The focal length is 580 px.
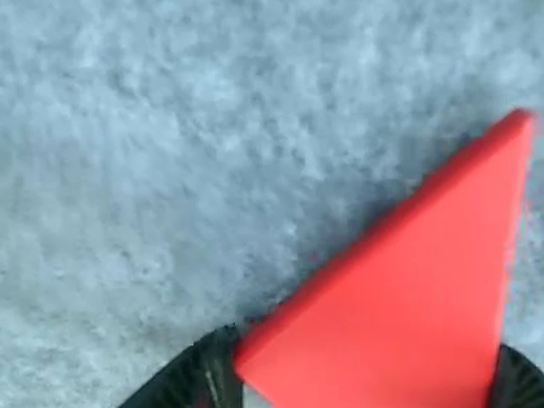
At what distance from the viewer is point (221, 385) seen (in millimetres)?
104

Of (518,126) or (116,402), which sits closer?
(518,126)

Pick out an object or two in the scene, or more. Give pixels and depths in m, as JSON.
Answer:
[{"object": "red triangle", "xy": [413, 333], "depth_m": 0.099}]

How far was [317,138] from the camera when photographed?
100 mm

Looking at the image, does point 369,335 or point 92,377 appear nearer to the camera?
point 369,335

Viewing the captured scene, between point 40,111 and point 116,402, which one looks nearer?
point 40,111

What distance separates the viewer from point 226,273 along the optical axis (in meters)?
0.11

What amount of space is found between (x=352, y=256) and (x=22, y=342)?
0.07m

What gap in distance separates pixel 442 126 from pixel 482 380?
0.04 metres

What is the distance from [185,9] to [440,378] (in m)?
0.07

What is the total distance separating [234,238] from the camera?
109 millimetres

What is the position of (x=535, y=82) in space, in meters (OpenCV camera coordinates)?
(0.042, -0.019, 0.092)

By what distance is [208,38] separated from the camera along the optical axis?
97mm

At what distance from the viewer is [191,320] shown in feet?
0.38

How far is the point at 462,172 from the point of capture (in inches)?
3.52

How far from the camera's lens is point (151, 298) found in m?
0.12

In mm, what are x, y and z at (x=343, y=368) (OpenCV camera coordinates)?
(13, 30, 103)

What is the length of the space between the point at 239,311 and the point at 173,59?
0.05 metres
